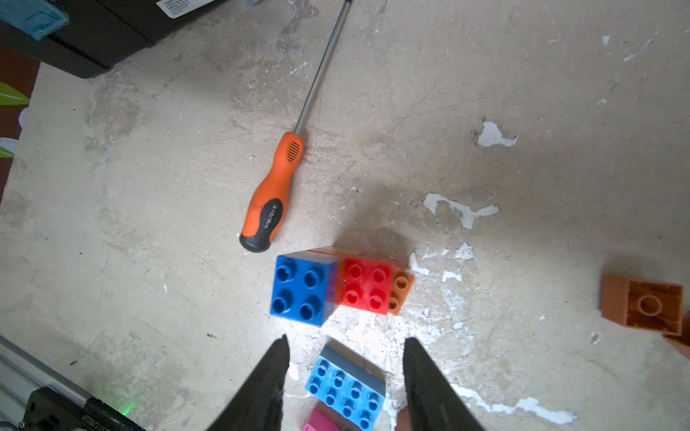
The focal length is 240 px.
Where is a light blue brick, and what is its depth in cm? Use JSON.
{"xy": [345, 392], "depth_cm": 20.5}
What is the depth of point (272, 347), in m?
0.087
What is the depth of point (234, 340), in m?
0.249
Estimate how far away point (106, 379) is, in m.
0.277
